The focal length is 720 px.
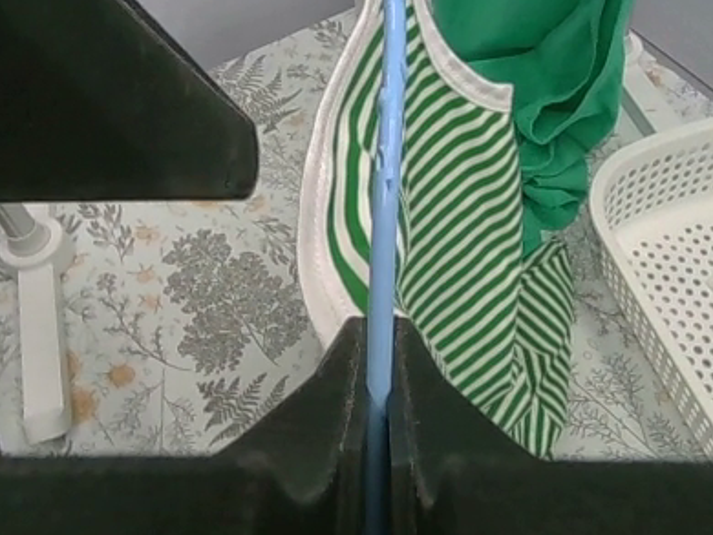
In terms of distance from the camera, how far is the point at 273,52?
2.563 feet

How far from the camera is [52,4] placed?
126 millimetres

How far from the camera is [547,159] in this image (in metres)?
0.571

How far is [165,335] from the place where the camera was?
0.598 meters

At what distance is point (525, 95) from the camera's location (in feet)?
1.947

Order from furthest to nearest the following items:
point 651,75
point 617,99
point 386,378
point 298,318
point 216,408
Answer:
point 651,75 > point 298,318 > point 216,408 > point 617,99 > point 386,378

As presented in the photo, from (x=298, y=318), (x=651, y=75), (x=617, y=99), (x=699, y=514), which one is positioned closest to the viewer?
(x=699, y=514)

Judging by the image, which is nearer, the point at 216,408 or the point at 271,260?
the point at 216,408

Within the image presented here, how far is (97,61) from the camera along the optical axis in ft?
0.407

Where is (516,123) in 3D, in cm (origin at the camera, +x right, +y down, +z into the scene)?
(13.0, -11.7, 57.4)

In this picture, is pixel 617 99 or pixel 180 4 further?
pixel 180 4

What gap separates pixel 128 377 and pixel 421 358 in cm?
50.7

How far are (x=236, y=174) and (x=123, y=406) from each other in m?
0.493

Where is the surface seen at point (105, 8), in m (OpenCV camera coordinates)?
(-0.043, -0.044, 0.122)

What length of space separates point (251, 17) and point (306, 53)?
0.084 metres

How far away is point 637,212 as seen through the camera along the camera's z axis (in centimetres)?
59.9

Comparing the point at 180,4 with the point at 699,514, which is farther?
the point at 180,4

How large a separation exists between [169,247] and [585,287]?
0.363m

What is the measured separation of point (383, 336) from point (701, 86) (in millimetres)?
711

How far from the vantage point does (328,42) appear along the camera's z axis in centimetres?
78.3

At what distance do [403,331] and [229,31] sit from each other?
0.739 m

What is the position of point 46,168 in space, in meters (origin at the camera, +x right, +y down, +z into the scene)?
(-0.056, -0.018, 0.131)

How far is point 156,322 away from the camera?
60.6cm
